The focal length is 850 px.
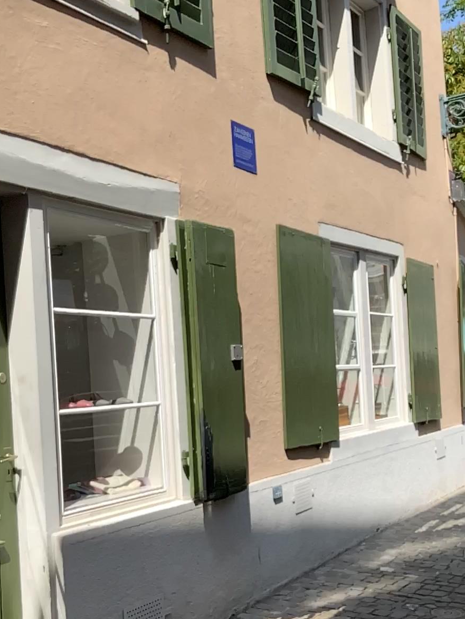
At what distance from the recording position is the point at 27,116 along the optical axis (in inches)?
151

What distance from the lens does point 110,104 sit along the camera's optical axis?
4343 mm

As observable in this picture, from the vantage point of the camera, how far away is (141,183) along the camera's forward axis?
4387mm

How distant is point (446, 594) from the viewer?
4.76 m

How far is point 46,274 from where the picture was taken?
152 inches

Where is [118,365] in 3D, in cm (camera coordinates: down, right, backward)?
(31, -64, -477)

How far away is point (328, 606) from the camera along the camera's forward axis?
4.71 metres

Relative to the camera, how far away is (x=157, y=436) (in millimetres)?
4565

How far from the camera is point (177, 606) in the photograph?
4304mm

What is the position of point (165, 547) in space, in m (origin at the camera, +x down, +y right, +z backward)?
(1.23, -0.35, -4.35)

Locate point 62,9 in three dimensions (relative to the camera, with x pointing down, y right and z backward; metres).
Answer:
(-1.39, -0.78, -4.12)

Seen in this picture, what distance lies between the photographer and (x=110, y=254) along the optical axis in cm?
474
